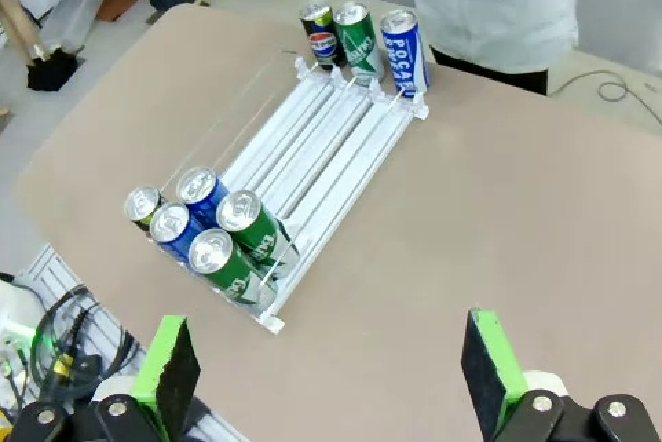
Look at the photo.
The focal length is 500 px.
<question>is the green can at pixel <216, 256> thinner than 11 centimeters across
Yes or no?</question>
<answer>Yes</answer>
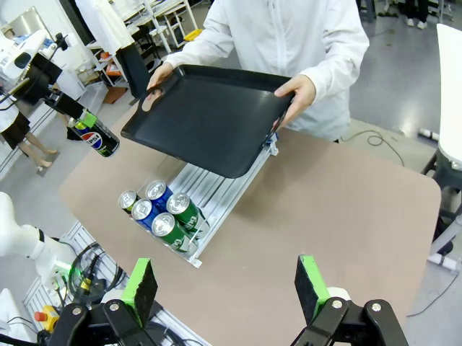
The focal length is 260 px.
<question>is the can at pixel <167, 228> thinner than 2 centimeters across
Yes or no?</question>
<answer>No</answer>
